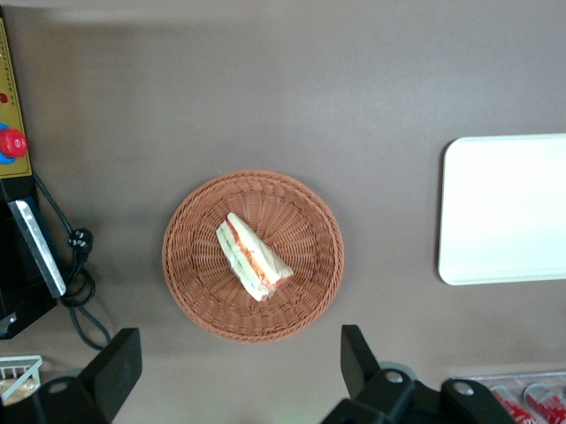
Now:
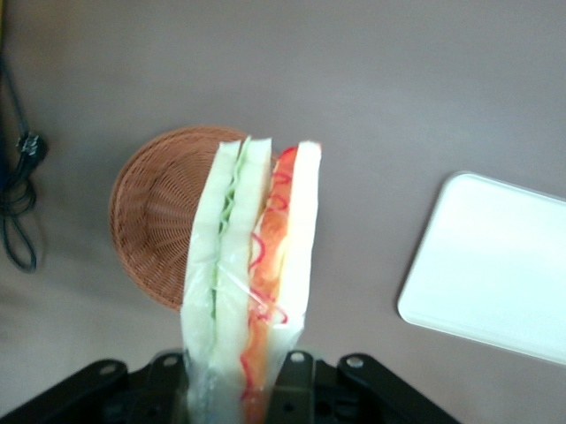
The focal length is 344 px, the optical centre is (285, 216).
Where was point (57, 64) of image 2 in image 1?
[81, 163]
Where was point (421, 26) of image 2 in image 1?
[379, 29]
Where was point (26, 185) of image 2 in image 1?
[85, 274]
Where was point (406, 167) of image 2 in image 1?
[406, 150]
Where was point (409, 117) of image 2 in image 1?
[395, 108]
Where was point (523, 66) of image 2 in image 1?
[476, 34]
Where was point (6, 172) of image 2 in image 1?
[64, 269]
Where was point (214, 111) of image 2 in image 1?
[226, 158]
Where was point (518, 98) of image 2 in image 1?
[482, 61]
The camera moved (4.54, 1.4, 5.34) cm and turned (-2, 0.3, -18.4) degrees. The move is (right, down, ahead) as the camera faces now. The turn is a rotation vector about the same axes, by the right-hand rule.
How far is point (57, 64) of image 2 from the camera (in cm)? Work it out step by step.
Same point in image 1: (81, 163)
Lens distortion: small
With the camera's turn undone = (81, 163) rotated by (2, -0.3, 18.4) degrees = (106, 88)
Parallax in x = 106 - 57 = 49 px
Pixels from centre = 106 - 285 = -179 px
Depth = (focal length · move right - pixels from centre · move ahead) / parallax = (344 · 4.54 - (-179) · 5.34) / 49 = (1561.76 - (-955.86)) / 49 = 2517.62 / 49 = 51.4 cm
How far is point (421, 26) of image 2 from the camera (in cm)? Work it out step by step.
Same point in image 1: (379, 29)
Lens distortion: small
With the camera's turn undone = (379, 29) rotated by (2, -0.3, 18.4) degrees = (436, 54)
Parallax in y = 54 - 26 = 28 px
Pixels from centre = 54 - 216 = -162 px
Depth = (focal length · move down - pixels from centre · move ahead) / parallax = (344 · 1.4 - (-162) · 5.34) / 28 = (481.6 - (-865.08)) / 28 = 1346.68 / 28 = 48.1 cm
